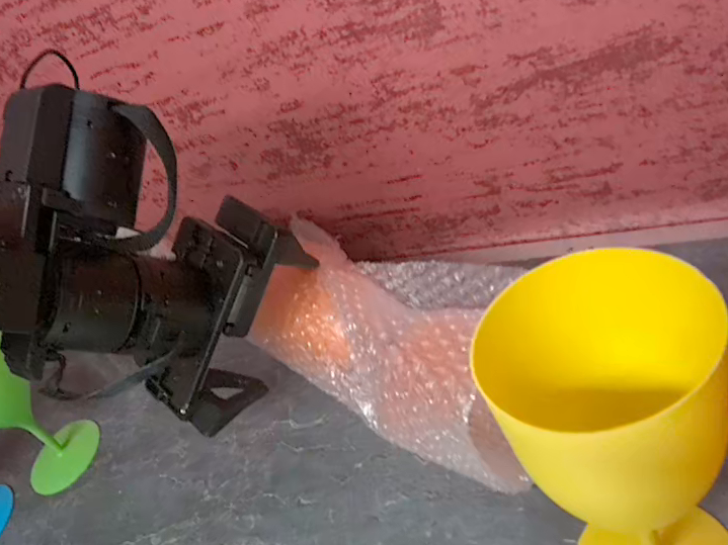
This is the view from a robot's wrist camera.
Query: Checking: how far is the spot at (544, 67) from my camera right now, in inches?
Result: 18.3in
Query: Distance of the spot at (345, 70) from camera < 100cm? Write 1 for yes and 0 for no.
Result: 1
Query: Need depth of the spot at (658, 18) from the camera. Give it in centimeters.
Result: 42.7cm
